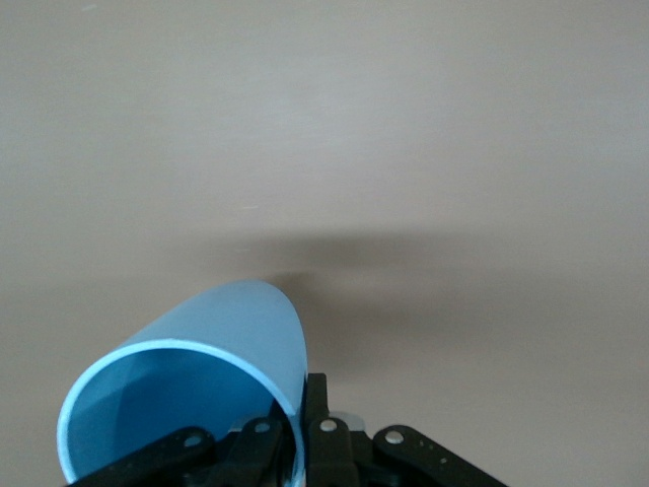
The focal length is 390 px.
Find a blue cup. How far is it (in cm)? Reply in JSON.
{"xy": [210, 365], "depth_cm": 19.8}
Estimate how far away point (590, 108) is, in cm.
27.9
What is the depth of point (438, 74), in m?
0.273
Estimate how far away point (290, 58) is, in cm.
26.9
